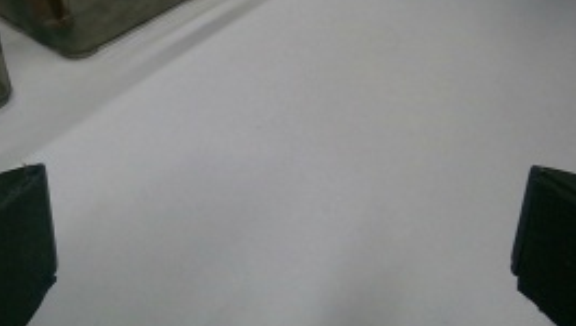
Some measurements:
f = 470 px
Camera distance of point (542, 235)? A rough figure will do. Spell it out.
Eight centimetres.
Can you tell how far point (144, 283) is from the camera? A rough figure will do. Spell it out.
Fifteen centimetres.
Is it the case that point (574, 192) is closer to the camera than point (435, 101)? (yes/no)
Yes.
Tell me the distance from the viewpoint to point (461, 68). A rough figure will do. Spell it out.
Twenty-seven centimetres.
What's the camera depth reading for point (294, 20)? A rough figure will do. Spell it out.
Twenty-seven centimetres.
